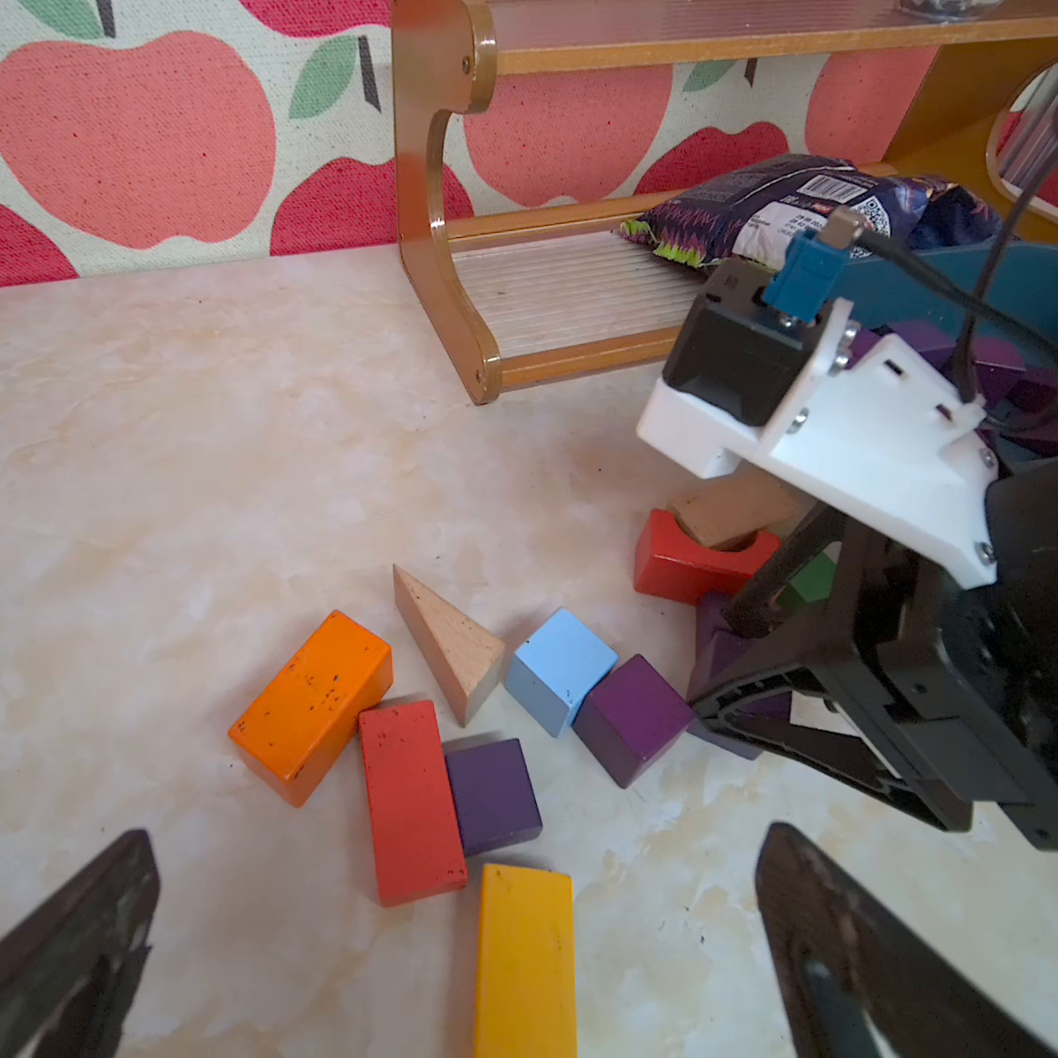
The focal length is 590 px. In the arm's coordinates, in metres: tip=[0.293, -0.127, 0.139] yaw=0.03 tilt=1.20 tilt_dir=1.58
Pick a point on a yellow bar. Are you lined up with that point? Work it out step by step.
Yellow bar: at (527, 964)
Spot straight below the gripper: (436, 965)
Gap right in the image ≈ 0.028 m
Gap up in the image ≈ -0.002 m
Image right, in the arm's axes = (cos(yaw), sin(yaw)) = (cos(0.03), sin(0.03)) = (1.000, 0.030)
Image up, in the arm's axes = (-sin(yaw), cos(yaw)) = (-0.030, 1.000)
Move = gap right * image right + gap up * image up = 0.028 * (1.000, 0.030) + (-0.002) * (-0.030, 1.000) = (0.028, -0.001) m
New position = tip + move = (0.293, -0.127) + (0.028, -0.001) = (0.321, -0.128) m
Length of the move = sqrt(0.028^2 + (-0.001)^2) = 0.028 m
Lined up (within 0.02 m)? 0.028 >= 0.02, so no
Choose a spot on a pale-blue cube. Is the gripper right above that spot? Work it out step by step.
Pale-blue cube: at (562, 659)
Spot straight below the gripper: (436, 965)
Gap right in the image ≈ 0.048 m
Gap up in the image ≈ 0.087 m
Image right, in the arm's axes = (cos(yaw), sin(yaw)) = (cos(0.03), sin(0.03)) = (1.000, 0.030)
Image up, in the arm's axes = (-sin(yaw), cos(yaw)) = (-0.030, 1.000)
Move = gap right * image right + gap up * image up = 0.048 * (1.000, 0.030) + 0.087 * (-0.030, 1.000) = (0.045, 0.088) m
New position = tip + move = (0.293, -0.127) + (0.045, 0.088) = (0.338, -0.039) m
Length of the move = sqrt(0.045^2 + 0.088^2) = 0.099 m
Lined up (within 0.02 m)? 0.099 >= 0.02, so no
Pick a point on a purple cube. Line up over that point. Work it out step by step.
Purple cube: at (498, 817)
Spot straight below the gripper: (436, 965)
Gap right in the image ≈ 0.021 m
Gap up in the image ≈ 0.037 m
Image right, in the arm's axes = (cos(yaw), sin(yaw)) = (cos(0.03), sin(0.03)) = (1.000, 0.030)
Image up, in the arm's axes = (-sin(yaw), cos(yaw)) = (-0.030, 1.000)
Move = gap right * image right + gap up * image up = 0.021 * (1.000, 0.030) + 0.037 * (-0.030, 1.000) = (0.020, 0.038) m
New position = tip + move = (0.293, -0.127) + (0.020, 0.038) = (0.313, -0.089) m
Length of the move = sqrt(0.020^2 + 0.038^2) = 0.043 m
Lined up already (within 0.02 m)? 0.043 >= 0.02, so no
